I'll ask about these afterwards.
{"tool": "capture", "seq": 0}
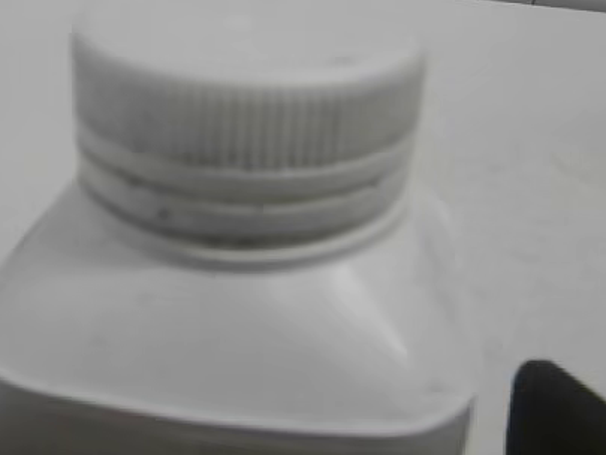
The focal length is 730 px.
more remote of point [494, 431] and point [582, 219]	Point [582, 219]
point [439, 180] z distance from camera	13.6 inches
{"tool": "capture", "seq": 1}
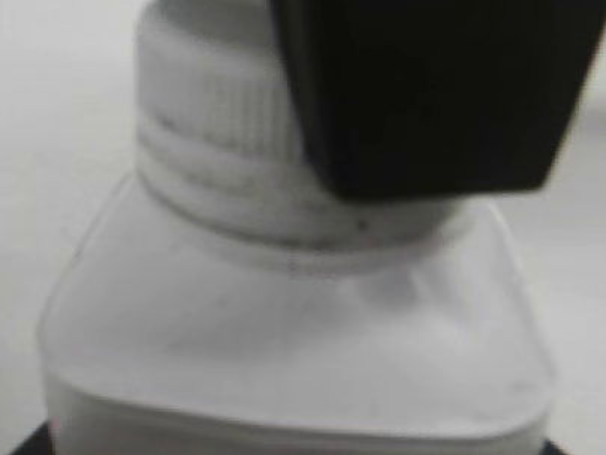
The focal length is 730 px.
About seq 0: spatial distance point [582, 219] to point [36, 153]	9.6 inches
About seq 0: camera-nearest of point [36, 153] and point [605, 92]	Point [36, 153]
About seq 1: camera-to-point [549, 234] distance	11.4 inches
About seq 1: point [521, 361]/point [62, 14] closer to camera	Point [521, 361]
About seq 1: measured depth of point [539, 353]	9.1 inches
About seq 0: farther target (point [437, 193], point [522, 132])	Point [522, 132]
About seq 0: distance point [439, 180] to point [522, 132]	3.4 inches
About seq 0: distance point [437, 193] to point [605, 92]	8.0 inches
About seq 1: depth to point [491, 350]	9.3 inches
